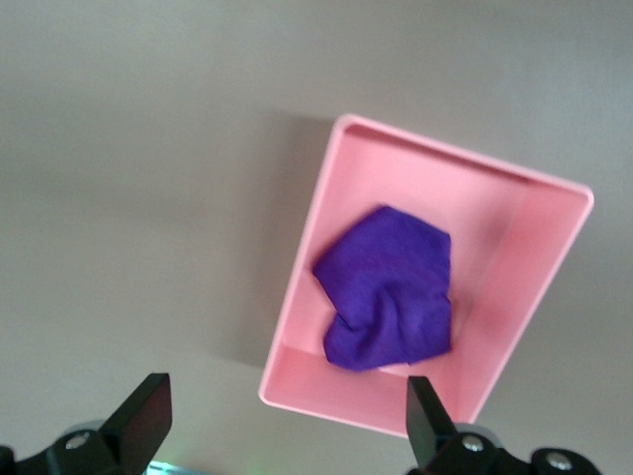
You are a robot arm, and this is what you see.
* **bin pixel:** (524, 211)
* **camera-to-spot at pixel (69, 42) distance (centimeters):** 41.6
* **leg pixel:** No leg visible.
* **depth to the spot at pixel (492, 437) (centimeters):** 58.2
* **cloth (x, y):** (390, 289)
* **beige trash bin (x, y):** Not found.
